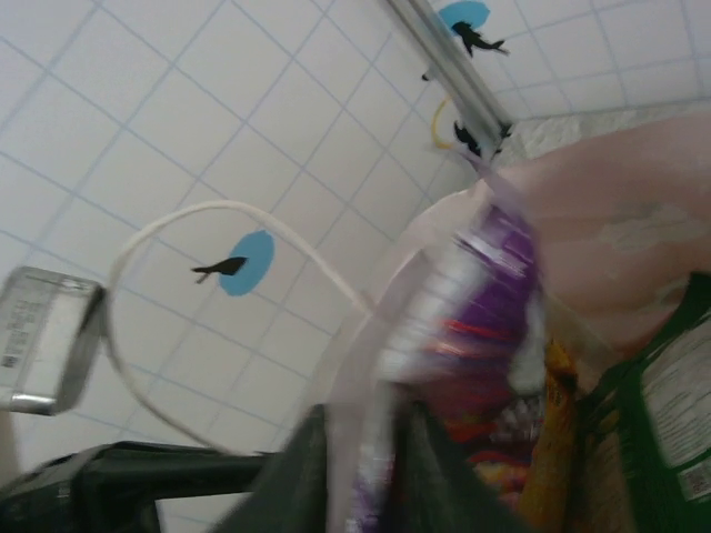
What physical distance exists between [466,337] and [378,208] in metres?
0.508

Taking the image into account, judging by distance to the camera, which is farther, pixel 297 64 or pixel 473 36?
pixel 473 36

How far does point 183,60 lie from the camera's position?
1.421ft

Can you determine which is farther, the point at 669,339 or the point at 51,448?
the point at 51,448

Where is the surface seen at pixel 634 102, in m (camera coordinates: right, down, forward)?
(0.318, -0.190, 0.496)

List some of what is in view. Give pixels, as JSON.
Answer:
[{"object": "purple packet", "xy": [489, 289]}]

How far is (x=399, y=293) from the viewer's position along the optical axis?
0.301 ft

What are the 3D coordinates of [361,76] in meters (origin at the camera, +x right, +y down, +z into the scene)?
(0.002, -0.239, 0.542)

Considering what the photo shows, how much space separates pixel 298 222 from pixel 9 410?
1.382 ft

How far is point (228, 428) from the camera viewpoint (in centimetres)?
53.3

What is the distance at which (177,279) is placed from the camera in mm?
469

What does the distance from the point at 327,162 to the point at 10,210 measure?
1.057ft

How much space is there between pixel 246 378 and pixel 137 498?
0.423 meters

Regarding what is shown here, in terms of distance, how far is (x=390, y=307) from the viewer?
91mm

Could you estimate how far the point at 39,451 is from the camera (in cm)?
42.6

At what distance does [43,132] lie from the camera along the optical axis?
38.4 centimetres

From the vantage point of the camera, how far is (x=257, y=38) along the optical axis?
0.467 meters
